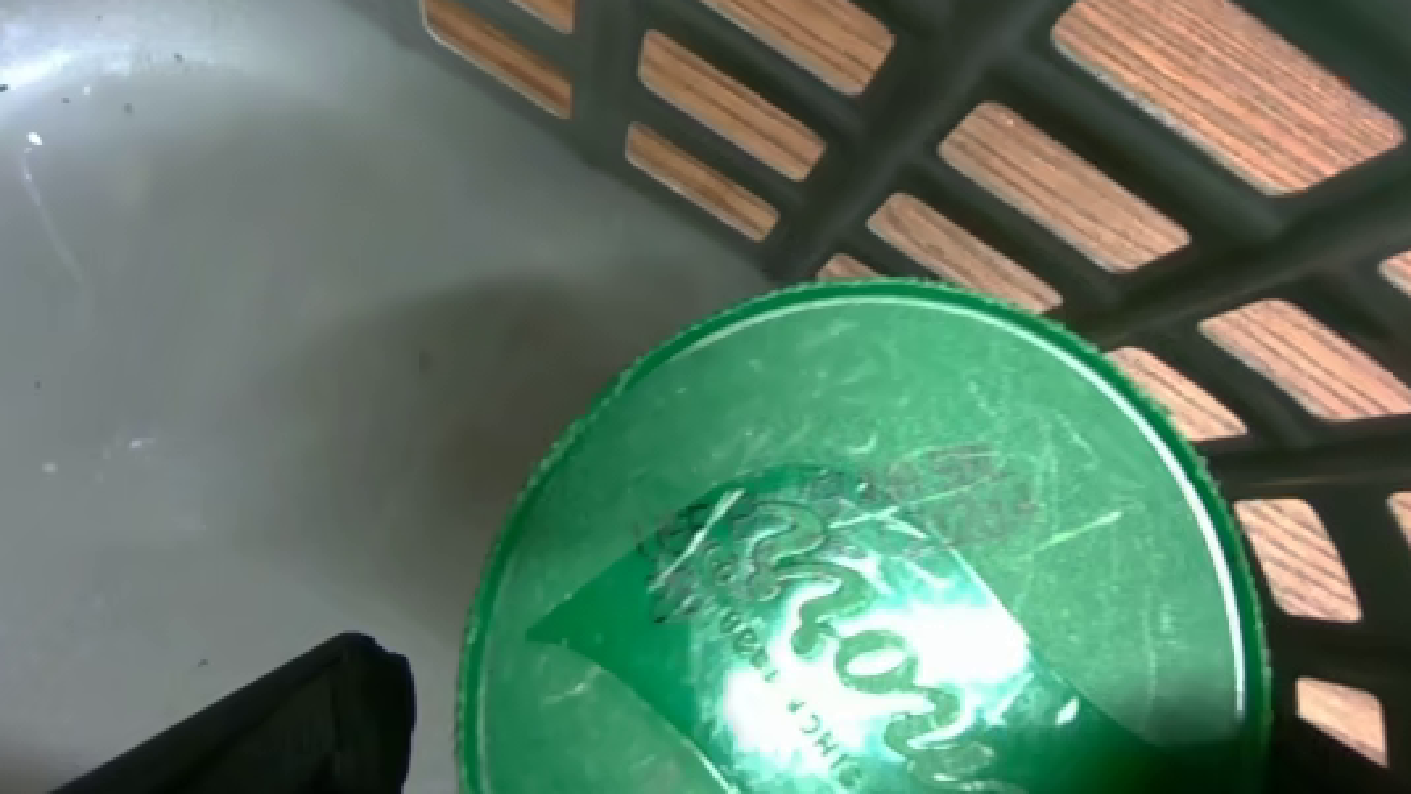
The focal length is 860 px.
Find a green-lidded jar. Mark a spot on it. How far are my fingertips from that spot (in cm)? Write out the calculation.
Where the fingertips would meet: pixel (754, 688), depth ≈ 9.5 cm
Green-lidded jar: pixel (869, 631), depth ≈ 6.9 cm
Forward = object depth − fingertip depth = 6.9 − 9.5 = -2.6 cm
Right of the fingertips ≈ 1.0 cm
Down from the fingertips ≈ -1.4 cm
Straight-line distance = √(forward² + right² + down²) = √((-2.6)² + 1.0² + (-1.4)²) = 3.1 cm
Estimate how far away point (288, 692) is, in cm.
7.7
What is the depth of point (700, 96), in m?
0.11
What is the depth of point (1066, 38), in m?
0.07
